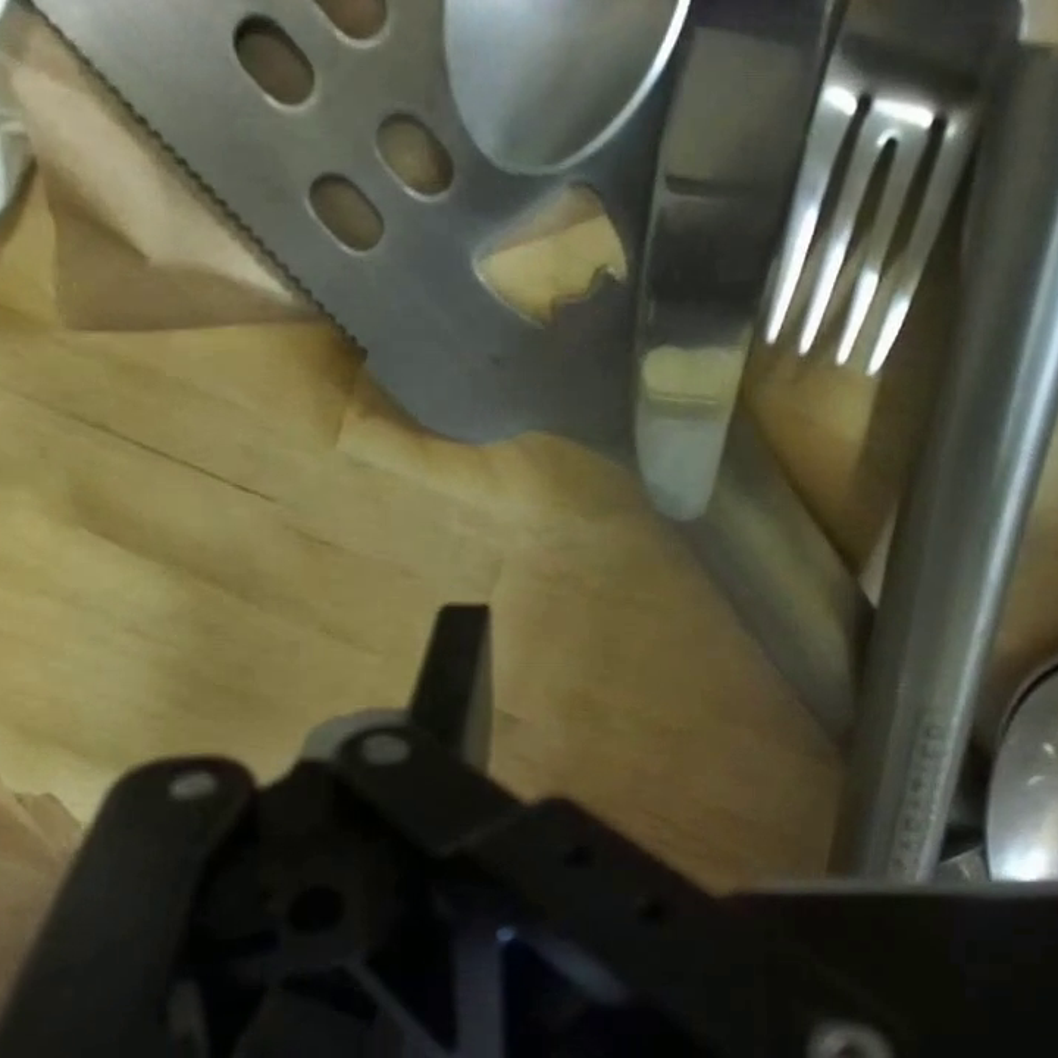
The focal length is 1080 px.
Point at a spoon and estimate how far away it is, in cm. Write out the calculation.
Pixel: (567, 74)
Endpoints: (450, 88), (650, 88)
Size in the image = 650 − 450 = 200 px
Actual size ≈ 3.2 cm
Distance from the camera = focal length × actual size ÷ size in the image = 1080 × 3.2 ÷ 200 = 17.3 cm
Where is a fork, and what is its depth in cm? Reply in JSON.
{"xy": [920, 66], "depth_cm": 17.0}
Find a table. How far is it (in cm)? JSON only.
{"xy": [140, 589], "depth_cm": 25.1}
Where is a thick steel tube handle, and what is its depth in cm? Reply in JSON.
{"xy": [985, 472], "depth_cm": 18.7}
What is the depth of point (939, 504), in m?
0.193
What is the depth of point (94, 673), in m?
0.265
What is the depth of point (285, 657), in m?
0.251
